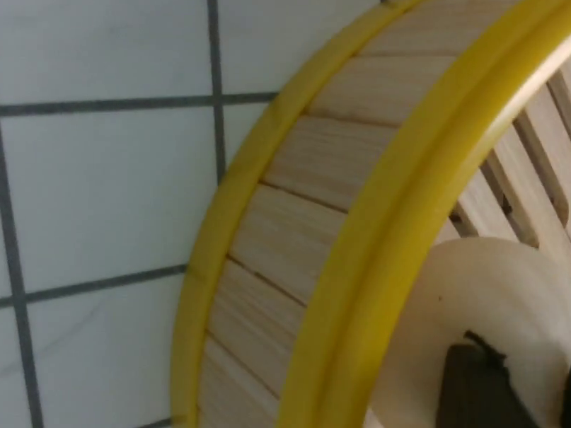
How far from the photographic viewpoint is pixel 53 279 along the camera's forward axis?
0.147m

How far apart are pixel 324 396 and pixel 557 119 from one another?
0.395 feet

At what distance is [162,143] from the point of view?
0.508 ft

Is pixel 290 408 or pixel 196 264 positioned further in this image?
pixel 196 264

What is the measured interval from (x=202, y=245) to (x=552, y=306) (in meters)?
0.080

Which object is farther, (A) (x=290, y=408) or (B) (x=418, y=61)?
(B) (x=418, y=61)

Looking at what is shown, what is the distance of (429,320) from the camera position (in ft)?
0.382

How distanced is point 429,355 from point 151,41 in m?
0.094

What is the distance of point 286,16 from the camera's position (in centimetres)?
16.6

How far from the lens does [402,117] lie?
11.8 cm

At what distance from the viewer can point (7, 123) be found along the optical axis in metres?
0.137

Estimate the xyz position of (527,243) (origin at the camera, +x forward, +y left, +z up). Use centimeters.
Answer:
(18.8, -7.1, -0.9)

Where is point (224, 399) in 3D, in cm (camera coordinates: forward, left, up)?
(13.3, 1.3, -3.9)

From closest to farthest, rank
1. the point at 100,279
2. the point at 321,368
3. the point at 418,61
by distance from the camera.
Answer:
the point at 321,368, the point at 418,61, the point at 100,279

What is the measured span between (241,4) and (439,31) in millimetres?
52

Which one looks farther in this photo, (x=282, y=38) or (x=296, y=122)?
(x=282, y=38)

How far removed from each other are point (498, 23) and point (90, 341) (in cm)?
11.4

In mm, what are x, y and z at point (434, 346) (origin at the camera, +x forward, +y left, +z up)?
(114, -27, -24)

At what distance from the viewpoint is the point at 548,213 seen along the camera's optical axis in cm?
18.9

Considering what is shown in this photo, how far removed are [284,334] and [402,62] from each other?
0.198ft

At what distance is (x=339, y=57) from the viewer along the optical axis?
5.86 inches

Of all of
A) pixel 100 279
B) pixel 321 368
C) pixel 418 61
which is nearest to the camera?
pixel 321 368

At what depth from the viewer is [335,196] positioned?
0.387ft
